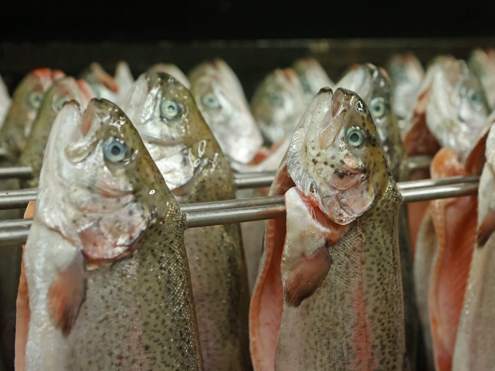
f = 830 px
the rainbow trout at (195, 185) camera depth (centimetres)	44.9
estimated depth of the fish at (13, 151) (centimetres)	52.9
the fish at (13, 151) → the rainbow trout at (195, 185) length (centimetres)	15.0
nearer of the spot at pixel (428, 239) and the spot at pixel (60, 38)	spot at pixel (428, 239)
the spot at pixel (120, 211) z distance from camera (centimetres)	37.5
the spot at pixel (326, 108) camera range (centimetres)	41.3
